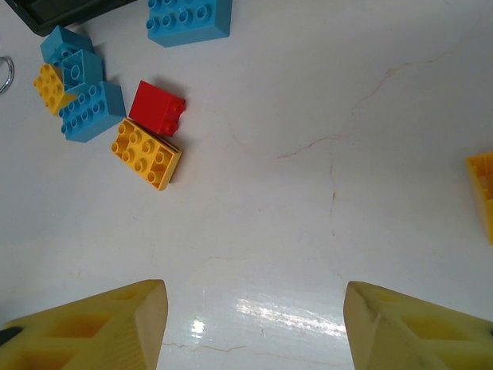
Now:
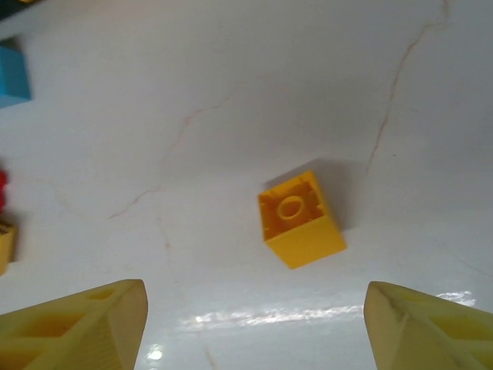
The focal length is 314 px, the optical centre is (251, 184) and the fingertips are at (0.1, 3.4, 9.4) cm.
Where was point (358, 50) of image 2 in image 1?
out of view
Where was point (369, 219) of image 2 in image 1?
out of view
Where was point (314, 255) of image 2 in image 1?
out of view
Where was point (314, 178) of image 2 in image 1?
out of view
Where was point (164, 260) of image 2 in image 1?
[327, 209]
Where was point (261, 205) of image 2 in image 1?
[472, 168]
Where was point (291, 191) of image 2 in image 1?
out of view
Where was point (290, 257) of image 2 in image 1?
out of view
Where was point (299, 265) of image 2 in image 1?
out of view
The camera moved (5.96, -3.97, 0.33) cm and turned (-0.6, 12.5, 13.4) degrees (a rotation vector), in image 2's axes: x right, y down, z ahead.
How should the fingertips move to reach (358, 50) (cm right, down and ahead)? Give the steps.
In image 1: out of view, so can't triangulate
Estimated depth ≈ 15.2 cm
Right of the camera = (x - centre x) · depth / focal length = (358 - 251) · 15.2 / 314 = 5.2 cm
Down from the camera = (y - centre y) · depth / focal length = (50 - 184) · 15.2 / 314 = -6.5 cm
From the fingertips = (right, down, depth) - fingertips = (5.2, -6.5, 15.2) - (0.1, 3.4, 9.4) = (5.1, -9.9, 5.8) cm
Is that point where the fingertips would close? no
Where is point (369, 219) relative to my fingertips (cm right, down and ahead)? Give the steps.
In image 1: out of view, so can't triangulate
Estimated depth ≈ 15.8 cm
Right of the camera = (x - centre x) · depth / focal length = (369 - 251) · 15.8 / 314 = 5.9 cm
Down from the camera = (y - centre y) · depth / focal length = (219 - 184) · 15.8 / 314 = 1.8 cm
From the fingertips = (right, down, depth) - fingertips = (5.9, 1.8, 15.8) - (0.1, 3.4, 9.4) = (5.8, -1.6, 6.4) cm
Is that point where the fingertips would close? no
